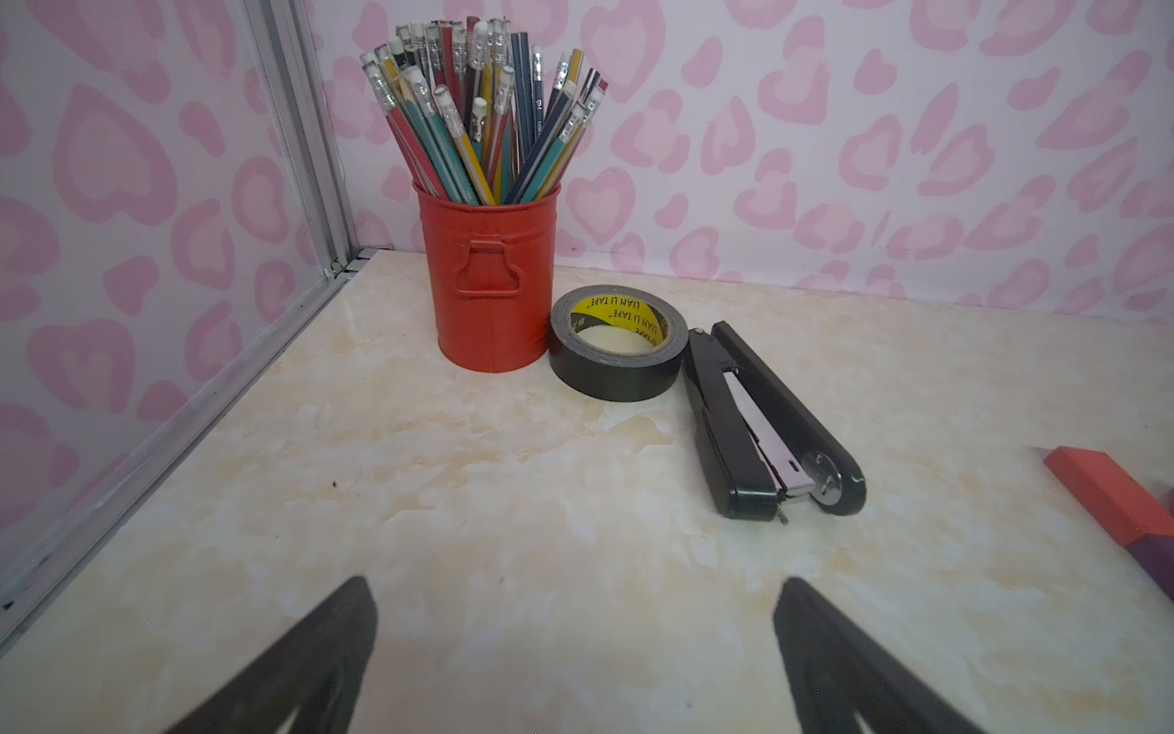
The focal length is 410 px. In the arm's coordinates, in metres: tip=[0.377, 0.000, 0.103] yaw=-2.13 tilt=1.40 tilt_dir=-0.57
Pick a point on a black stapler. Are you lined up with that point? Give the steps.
Black stapler: pixel (762, 420)
Where the gripper would land if it went straight down: below the picture
Gap right in the picture ~ 0.124 m
Gap up in the picture ~ 0.140 m
Picture right, in the arm's axes = (cos(yaw), sin(yaw)) = (cos(-2.13), sin(-2.13)) = (-0.531, -0.848)
Picture up, in the arm's axes = (-sin(yaw), cos(yaw)) = (0.848, -0.531)
Move = gap right * picture right + gap up * picture up = 0.124 * (-0.531, -0.848) + 0.140 * (0.848, -0.531) = (0.053, -0.179) m
New position = tip + move = (0.377, 0.000) + (0.053, -0.179) = (0.430, -0.179) m
Length of the move = sqrt(0.053**2 + (-0.179)**2) = 0.187 m
Lined up (within 0.02 m)? 0.187 >= 0.02, so no
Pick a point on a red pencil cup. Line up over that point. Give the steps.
Red pencil cup: pixel (493, 285)
Where the gripper would land if it went straight down: below the picture
Gap right in the picture ~ -0.050 m
Gap up in the picture ~ 0.197 m
Picture right, in the arm's axes = (cos(yaw), sin(yaw)) = (cos(-2.13), sin(-2.13)) = (-0.531, -0.848)
Picture up, in the arm's axes = (-sin(yaw), cos(yaw)) = (0.848, -0.531)
Move = gap right * picture right + gap up * picture up = -0.050 * (-0.531, -0.848) + 0.197 * (0.848, -0.531) = (0.194, -0.062) m
New position = tip + move = (0.377, 0.000) + (0.194, -0.062) = (0.571, -0.062) m
Length of the move = sqrt(0.194**2 + (-0.062)**2) = 0.204 m
Lined up to begin with (within 0.02 m)? 0.204 >= 0.02, so no
